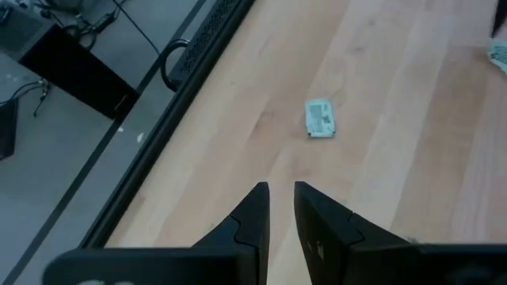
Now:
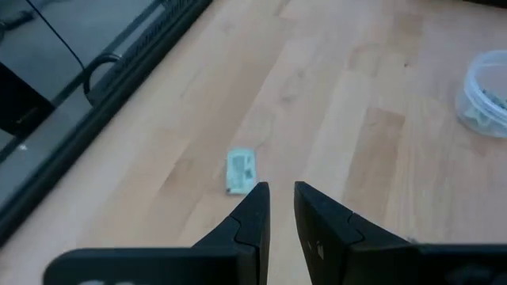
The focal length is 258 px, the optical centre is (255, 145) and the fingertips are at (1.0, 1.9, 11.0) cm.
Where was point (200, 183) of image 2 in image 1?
[282, 129]
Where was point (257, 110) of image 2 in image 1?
[329, 62]
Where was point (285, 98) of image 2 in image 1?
[357, 48]
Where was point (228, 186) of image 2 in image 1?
[308, 131]
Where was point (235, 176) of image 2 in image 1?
[314, 122]
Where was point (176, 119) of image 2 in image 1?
[255, 79]
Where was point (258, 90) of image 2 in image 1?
[329, 44]
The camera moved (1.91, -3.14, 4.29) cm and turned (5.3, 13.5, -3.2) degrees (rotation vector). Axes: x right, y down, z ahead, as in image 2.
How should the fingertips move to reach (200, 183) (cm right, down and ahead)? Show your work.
In image 1: (282, 129)
Lens distortion: small
Corrected for the turn = (282, 129) rotated by (-5.3, -13.5, 3.2) degrees = (221, 153)
Disparity in y = 153 - 183 = -30 px
Pixels from centre = 153 - 145 = 8 px
Depth = (focal length × move down - pixels from centre × move ahead) / disparity = (258 × (-3.14) - 8 × 4.29) / (-30) = (-810.12 - 34.32) / (-30) = -844.44 / (-30) = 28.1 cm
Right of the camera = (x - centre x) × depth / focal length = (200 - 255) × 28.1 / 258 = -6.0 cm
Down from the camera = (y - centre y) × depth / focal length = (183 - 145) × 28.1 / 258 = 4.1 cm
From the fingertips = (right, down, depth) - fingertips = (-6.0, 4.1, 28.1) - (1.0, 1.9, 11.0) = (-7.0, 2.2, 17.1) cm
Would closing now pinch that exact spot? no
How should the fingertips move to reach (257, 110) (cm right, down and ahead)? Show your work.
In image 1: (329, 62)
Lens distortion: small, but the parallax is too slight for a reliable depth
Depth ≈ 33.7 cm
Right of the camera = (x - centre x) × depth / focal length = (257 - 255) × 33.7 / 258 = 0.3 cm
Down from the camera = (y - centre y) × depth / focal length = (110 - 145) × 33.7 / 258 = -4.6 cm
From the fingertips = (right, down, depth) - fingertips = (0.3, -4.6, 33.7) - (1.0, 1.9, 11.0) = (-0.7, -6.5, 22.7) cm
Would closing now pinch that exact spot? no
